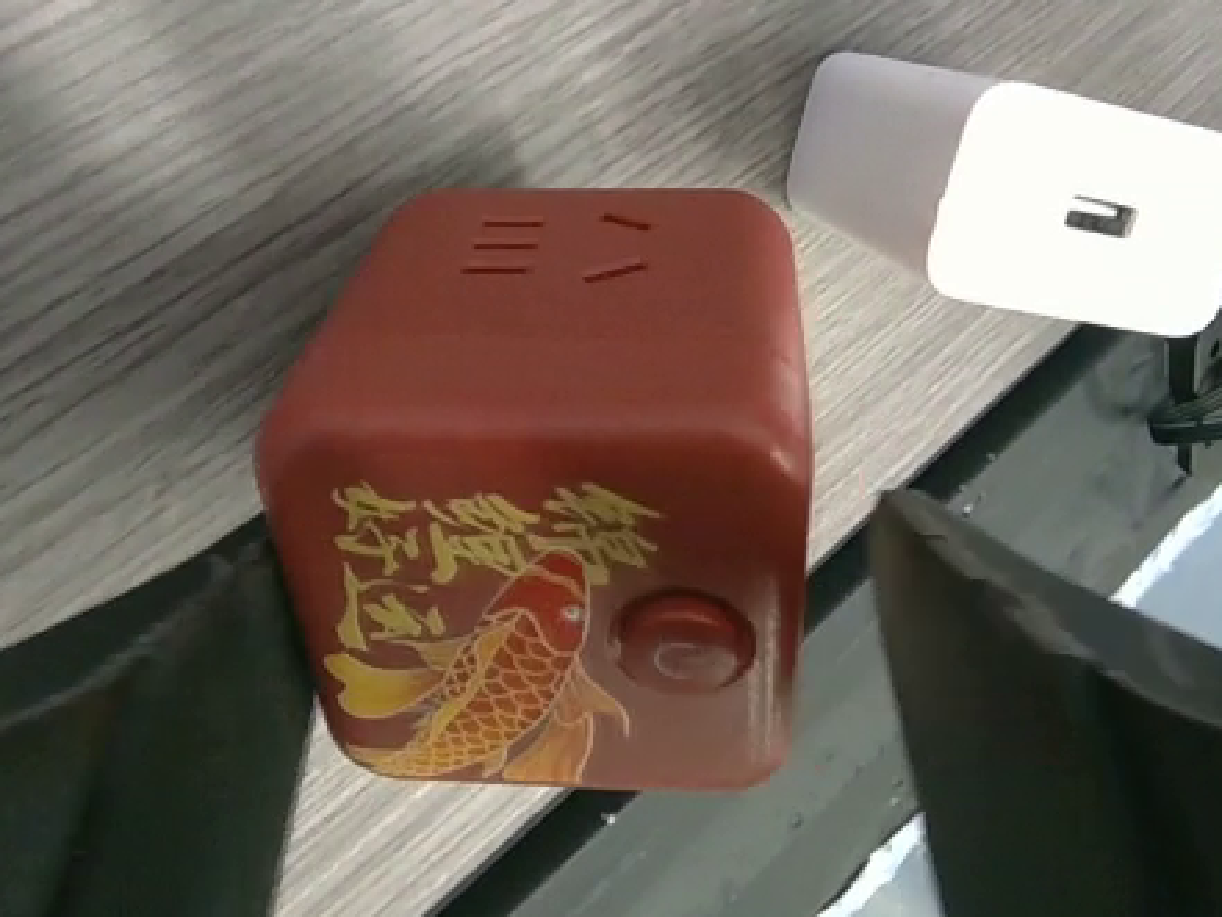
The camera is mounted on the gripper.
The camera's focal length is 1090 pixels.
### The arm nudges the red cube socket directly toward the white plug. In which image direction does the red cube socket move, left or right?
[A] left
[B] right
B

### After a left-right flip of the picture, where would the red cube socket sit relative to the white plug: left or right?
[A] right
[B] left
A

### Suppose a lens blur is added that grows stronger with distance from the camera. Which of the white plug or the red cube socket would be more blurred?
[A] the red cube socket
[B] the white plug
B

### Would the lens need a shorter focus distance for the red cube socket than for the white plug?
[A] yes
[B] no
A

